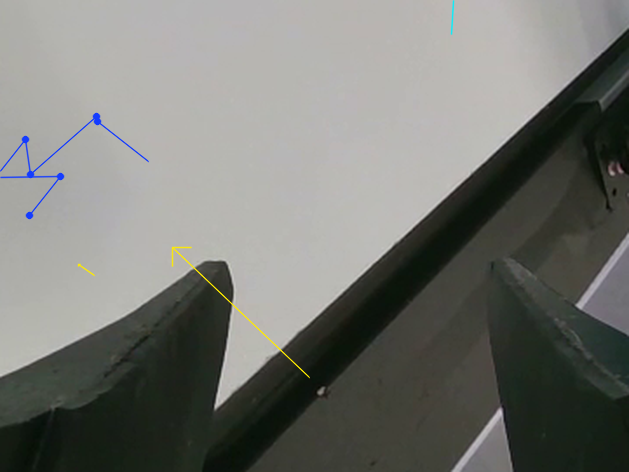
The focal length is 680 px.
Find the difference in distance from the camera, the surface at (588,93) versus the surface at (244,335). 6.8 in
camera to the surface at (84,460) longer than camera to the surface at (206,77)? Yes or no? No
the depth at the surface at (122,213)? 10.9 in
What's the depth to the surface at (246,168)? 12.2 in
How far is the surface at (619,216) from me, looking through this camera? 20.8 in
